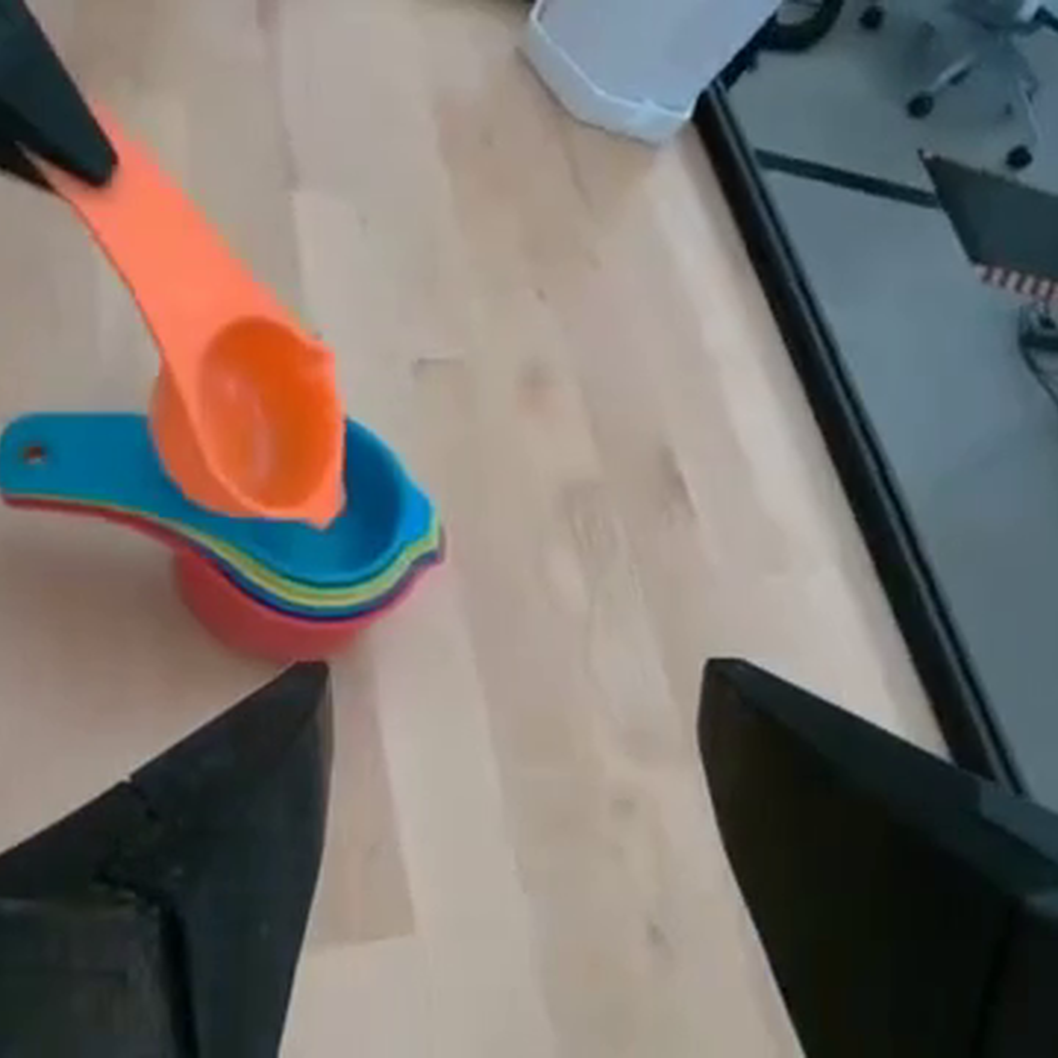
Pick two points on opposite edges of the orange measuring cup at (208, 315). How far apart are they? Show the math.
Actual span ≈ 10.9 cm
Edges: (139, 146), (291, 519)
Span in pixels = √((291 − 139)² + (519 − 146)²) = 403 px
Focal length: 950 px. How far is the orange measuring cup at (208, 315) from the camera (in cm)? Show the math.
Depth = focal length × actual span / span in pixels = 950 × 10.9 / 403 = 25.7 cm
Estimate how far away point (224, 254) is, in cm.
26.3
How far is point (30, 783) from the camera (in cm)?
30.4
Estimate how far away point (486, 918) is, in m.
0.34
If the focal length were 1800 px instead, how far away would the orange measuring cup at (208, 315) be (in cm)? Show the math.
Depth = focal length × actual span / span in pixels = 1800 × 10.9 / 403 = 48.7 cm
